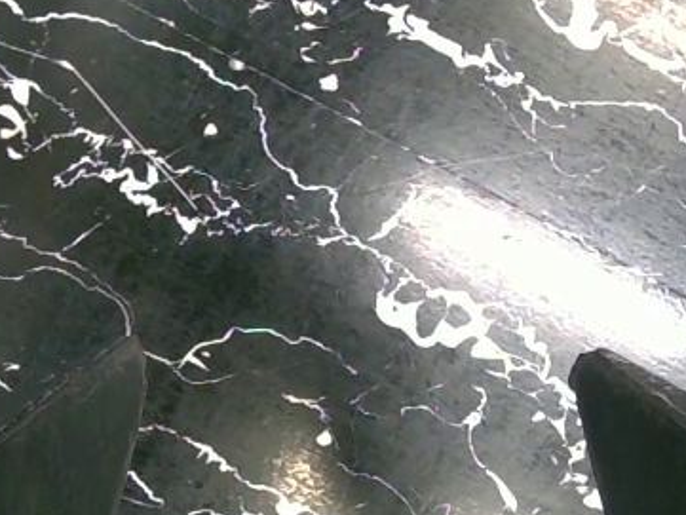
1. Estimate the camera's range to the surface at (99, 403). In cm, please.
12.3
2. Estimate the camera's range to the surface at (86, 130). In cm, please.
28.7
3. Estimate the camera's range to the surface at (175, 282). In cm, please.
28.6
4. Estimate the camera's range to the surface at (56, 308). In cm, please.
28.7
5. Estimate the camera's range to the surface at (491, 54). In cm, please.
28.5
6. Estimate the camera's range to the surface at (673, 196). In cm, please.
28.4
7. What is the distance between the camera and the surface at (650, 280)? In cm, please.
28.4
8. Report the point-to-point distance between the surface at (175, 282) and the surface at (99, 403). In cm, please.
16.5
